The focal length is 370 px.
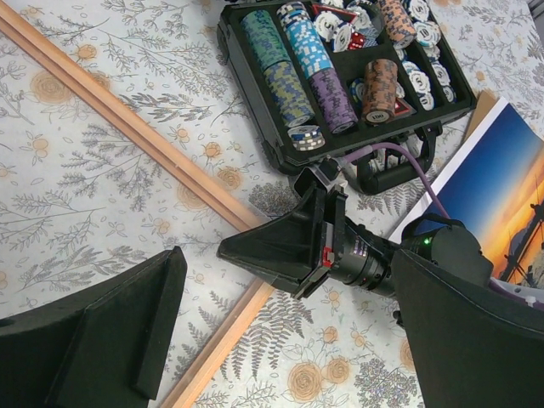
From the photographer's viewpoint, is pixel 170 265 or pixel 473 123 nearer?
pixel 170 265

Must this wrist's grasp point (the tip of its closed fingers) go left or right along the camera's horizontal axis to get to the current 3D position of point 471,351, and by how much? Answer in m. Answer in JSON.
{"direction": "right", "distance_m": 0.039}

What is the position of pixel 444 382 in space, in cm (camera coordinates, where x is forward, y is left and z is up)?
(9.5, -4.7, -4.8)

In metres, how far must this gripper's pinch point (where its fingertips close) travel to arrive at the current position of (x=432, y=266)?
0.056

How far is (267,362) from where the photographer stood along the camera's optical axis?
0.383m

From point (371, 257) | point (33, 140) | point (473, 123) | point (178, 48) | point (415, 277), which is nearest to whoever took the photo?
point (415, 277)

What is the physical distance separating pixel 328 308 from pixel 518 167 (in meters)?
0.421

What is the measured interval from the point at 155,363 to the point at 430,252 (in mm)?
229

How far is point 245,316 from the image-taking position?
380 millimetres

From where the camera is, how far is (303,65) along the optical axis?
43.2 centimetres

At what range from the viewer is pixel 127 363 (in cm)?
9.9

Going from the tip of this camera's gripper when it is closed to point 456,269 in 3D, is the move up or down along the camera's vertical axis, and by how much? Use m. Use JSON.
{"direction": "down", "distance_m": 0.032}

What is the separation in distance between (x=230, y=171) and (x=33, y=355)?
0.370 meters

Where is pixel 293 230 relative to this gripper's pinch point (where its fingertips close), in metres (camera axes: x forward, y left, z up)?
(0.193, -0.014, -0.005)

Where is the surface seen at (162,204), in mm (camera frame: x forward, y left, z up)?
(395, 115, -1)

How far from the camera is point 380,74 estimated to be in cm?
42.7

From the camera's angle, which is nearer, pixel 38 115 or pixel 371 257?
pixel 371 257

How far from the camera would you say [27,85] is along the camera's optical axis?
387mm

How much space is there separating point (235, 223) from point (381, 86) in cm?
23.3

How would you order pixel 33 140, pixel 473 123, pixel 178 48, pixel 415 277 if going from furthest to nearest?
pixel 473 123
pixel 178 48
pixel 33 140
pixel 415 277

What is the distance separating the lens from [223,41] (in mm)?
440

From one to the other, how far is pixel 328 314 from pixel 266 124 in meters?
0.229

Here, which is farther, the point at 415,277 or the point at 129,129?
the point at 129,129

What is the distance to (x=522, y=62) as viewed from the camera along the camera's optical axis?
67.2cm

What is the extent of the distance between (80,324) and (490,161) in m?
0.627

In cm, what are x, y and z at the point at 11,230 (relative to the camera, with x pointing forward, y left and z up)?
(34.7, 23.9, -2.5)

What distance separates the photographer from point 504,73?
64.5cm
